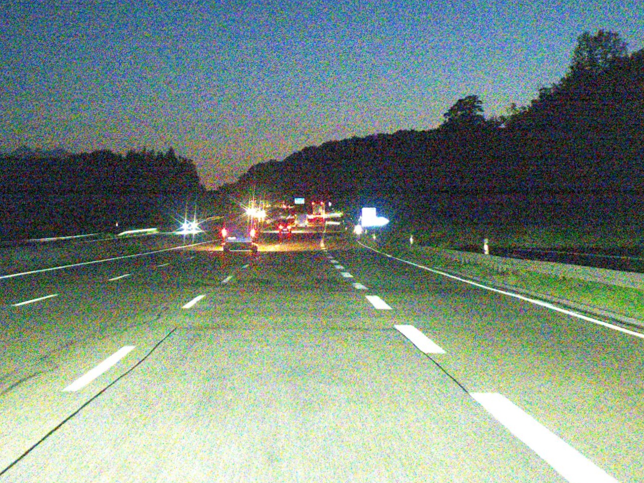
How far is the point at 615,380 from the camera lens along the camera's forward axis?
725 inches

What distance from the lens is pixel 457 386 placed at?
17.5 meters

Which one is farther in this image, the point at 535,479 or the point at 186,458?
the point at 186,458

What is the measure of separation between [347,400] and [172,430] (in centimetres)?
291

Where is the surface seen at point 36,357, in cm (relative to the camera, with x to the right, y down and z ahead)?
(-348, 140, 2097)

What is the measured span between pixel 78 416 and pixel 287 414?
177cm

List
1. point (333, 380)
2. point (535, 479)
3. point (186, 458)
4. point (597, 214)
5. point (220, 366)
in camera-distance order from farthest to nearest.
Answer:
point (597, 214) > point (220, 366) > point (333, 380) > point (186, 458) > point (535, 479)

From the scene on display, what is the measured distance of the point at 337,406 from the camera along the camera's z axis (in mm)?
15318

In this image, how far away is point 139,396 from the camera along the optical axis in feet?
52.9

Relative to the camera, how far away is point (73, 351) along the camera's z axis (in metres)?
22.2

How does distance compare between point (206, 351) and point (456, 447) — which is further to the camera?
point (206, 351)

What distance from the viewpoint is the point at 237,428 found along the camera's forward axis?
536 inches

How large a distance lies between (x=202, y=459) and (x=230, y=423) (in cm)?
212

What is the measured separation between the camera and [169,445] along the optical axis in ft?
41.2

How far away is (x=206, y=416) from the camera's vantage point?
14500 millimetres

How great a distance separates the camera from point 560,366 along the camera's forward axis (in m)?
20.1

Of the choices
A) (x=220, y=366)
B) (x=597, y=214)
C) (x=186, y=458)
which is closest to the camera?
(x=186, y=458)

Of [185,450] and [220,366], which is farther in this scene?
[220,366]

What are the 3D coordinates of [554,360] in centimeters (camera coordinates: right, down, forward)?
(285, 145, 2115)

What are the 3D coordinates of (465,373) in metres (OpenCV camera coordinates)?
(1.59, 1.45, 19.13)

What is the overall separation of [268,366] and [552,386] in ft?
11.9

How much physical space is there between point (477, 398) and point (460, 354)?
5.84 m

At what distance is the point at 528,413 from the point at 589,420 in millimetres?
666
